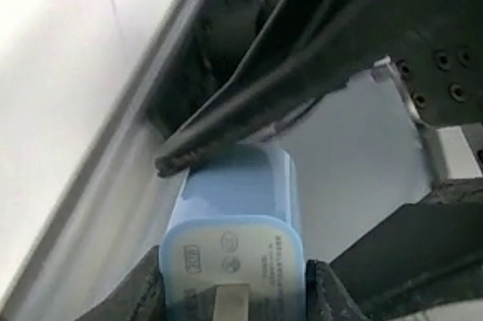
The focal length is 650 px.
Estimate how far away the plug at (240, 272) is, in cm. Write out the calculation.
True size ≈ 2.6 cm
Opposite edges: (162, 274), (303, 271)
Size in pixels = √((303 − 162)² + (274 − 271)²) = 141 px
Depth = focal length × true size / size in pixels = 650 × 2.6 / 141 = 12.0 cm
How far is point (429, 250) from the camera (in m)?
0.15
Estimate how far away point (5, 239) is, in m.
0.38
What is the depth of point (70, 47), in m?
0.43
